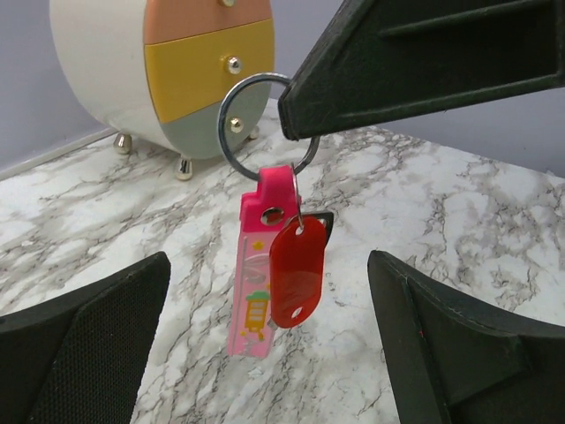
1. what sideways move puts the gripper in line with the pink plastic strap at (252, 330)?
Left by 0.6 cm.
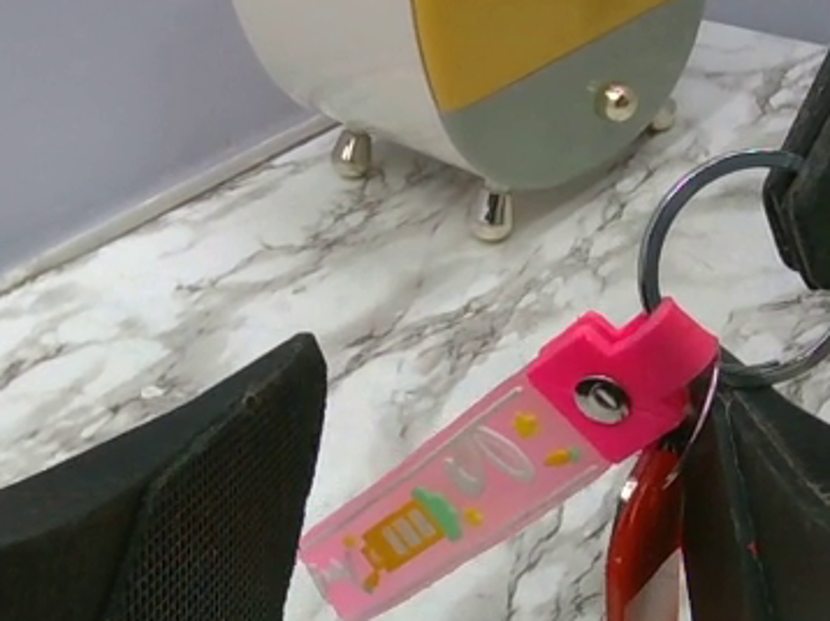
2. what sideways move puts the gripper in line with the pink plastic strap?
Right by 0.5 cm.
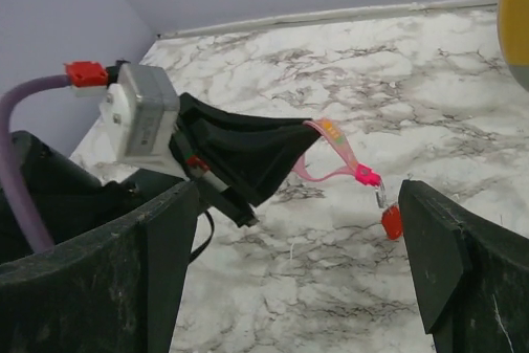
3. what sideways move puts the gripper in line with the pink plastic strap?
Right by 2.4 cm.
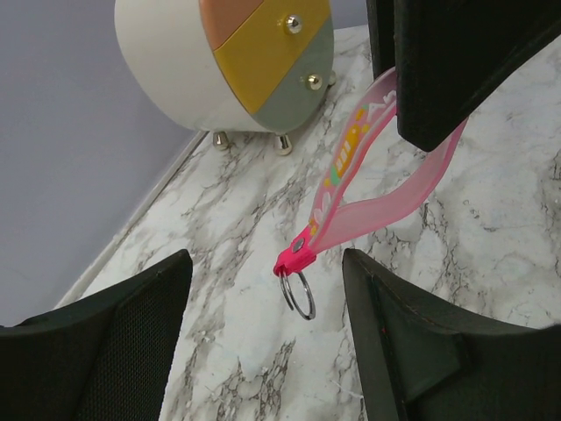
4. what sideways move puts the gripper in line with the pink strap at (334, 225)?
Right by 2.6 cm.
